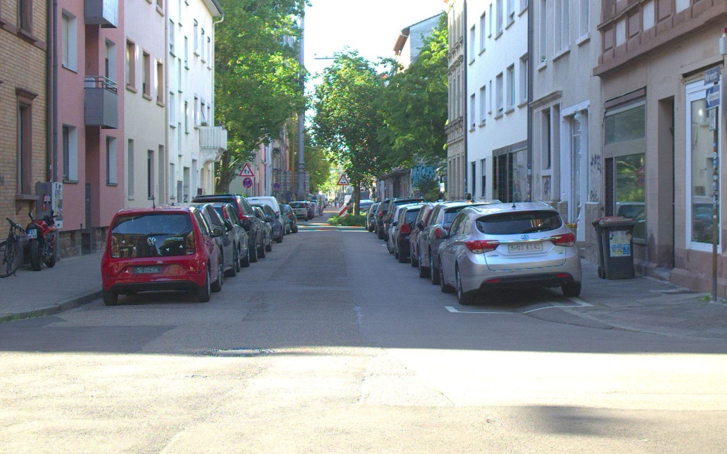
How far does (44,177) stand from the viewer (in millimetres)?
30477

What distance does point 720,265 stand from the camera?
69.1 feet

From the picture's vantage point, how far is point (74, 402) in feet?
35.3

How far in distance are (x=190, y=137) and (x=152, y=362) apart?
4466 cm

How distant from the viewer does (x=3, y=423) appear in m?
9.78

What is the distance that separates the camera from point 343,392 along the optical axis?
1107cm

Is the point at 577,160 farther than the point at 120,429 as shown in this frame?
Yes

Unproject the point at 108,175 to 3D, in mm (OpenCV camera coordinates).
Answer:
(-6930, -1385, 38889)

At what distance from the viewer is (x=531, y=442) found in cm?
891

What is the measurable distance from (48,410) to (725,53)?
13.6 meters

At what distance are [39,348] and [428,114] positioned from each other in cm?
6323

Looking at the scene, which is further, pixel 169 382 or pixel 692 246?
pixel 692 246

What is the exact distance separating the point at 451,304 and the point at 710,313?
14.3ft

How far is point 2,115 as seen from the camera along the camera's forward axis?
88.7ft

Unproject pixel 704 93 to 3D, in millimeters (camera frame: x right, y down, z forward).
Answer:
(5249, -2046, 22115)

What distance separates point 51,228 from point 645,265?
11.5 metres

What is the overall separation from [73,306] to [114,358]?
6979 mm

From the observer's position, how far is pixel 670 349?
14960mm

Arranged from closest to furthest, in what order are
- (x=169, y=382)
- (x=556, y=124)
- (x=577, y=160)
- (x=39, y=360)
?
1. (x=169, y=382)
2. (x=39, y=360)
3. (x=577, y=160)
4. (x=556, y=124)

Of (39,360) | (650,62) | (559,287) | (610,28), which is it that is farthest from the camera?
(610,28)

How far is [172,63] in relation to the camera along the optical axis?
5133 cm

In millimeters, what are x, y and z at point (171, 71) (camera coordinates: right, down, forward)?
(-6808, -5491, 50855)

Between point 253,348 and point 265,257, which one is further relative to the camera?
point 265,257
